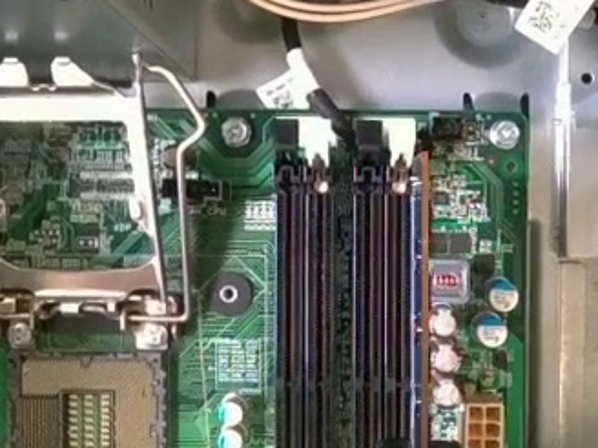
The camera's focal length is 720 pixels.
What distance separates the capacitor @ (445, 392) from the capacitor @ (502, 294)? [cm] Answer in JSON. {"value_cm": 2.9}
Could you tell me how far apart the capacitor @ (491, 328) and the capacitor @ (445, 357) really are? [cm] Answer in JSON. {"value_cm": 1.5}
